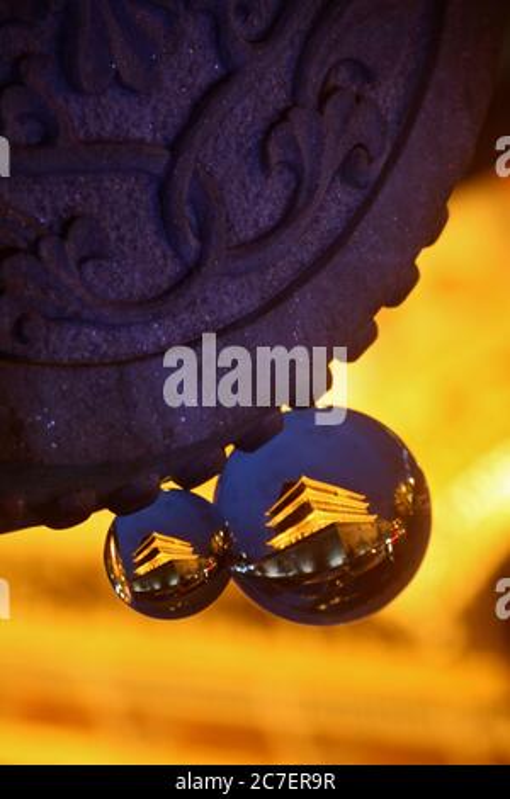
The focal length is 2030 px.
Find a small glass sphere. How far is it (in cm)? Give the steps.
Pixel: (325, 519)
Opposite edges: (250, 595), (400, 441)
Apparent size = √((400 − 250)² + (595 − 441)²) = 215 px
Real size ≈ 8.0 cm
Distance = focal length × real size ÷ apparent size = 2030 × 8.0 ÷ 215 = 75.5 cm
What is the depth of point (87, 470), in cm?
71.5
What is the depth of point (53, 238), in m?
0.711
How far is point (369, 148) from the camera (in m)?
0.757
